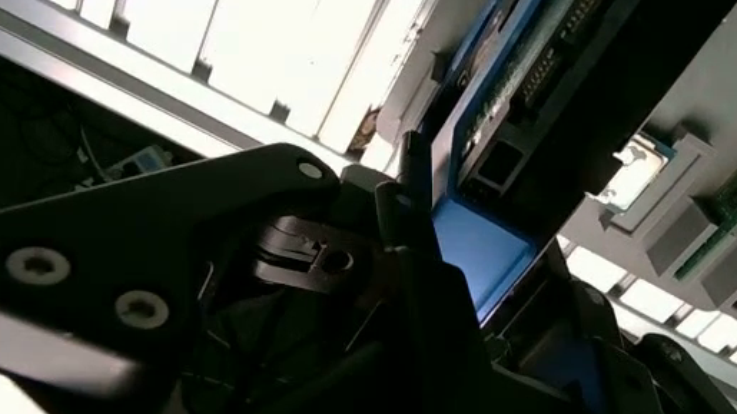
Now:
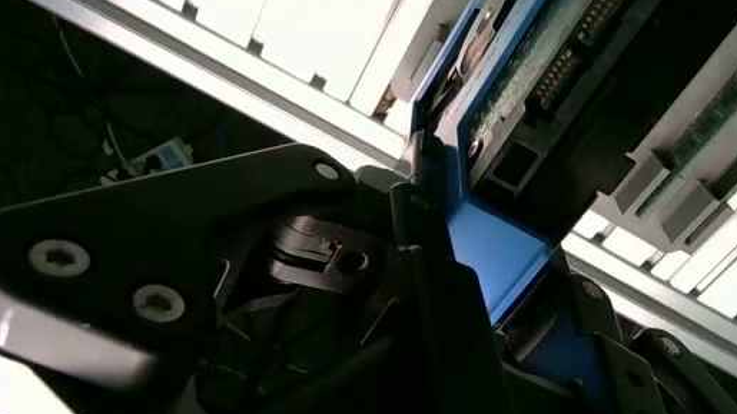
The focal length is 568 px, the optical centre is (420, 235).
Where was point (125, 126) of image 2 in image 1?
[99, 132]
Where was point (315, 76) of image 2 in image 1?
[276, 104]
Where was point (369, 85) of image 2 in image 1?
[342, 117]
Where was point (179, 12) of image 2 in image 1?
[107, 30]
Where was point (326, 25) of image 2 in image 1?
[288, 45]
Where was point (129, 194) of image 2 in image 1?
on the gripper
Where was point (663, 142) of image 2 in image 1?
[705, 188]
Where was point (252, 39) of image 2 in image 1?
[198, 62]
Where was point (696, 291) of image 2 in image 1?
[728, 349]
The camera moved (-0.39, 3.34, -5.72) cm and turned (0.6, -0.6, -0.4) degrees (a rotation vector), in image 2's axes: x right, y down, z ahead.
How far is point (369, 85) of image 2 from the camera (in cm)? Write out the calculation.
In image 1: (342, 117)
Lens distortion: small
Without the rotation = (342, 117) rotated by (-0.6, 0.6, 0.4) degrees = (349, 123)
Disparity in y = 123 - 85 = 38 px
Pixels from centre = 123 - 235 = -112 px
Depth = (focal length × move down - pixels from centre × move ahead) / disparity = (568 × 3.34 - (-112) × (-5.72)) / 38 = (1897.12 - 640.64) / 38 = 1256.48 / 38 = 33.1 cm
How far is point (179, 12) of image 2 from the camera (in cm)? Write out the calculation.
In image 1: (107, 30)
Lens distortion: small
Without the rotation = (107, 30) rotated by (-0.6, 0.6, 0.4) degrees = (117, 36)
Disparity in x = 117 - 179 = -62 px
Pixels from centre = 117 - 420 = -303 px
Depth = (focal length × move right - pixels from centre × move ahead) / disparity = (568 × (-0.39) - (-303) × (-5.72)) / (-62) = (-221.52 - 1733.16) / (-62) = -1954.68 / (-62) = 31.5 cm
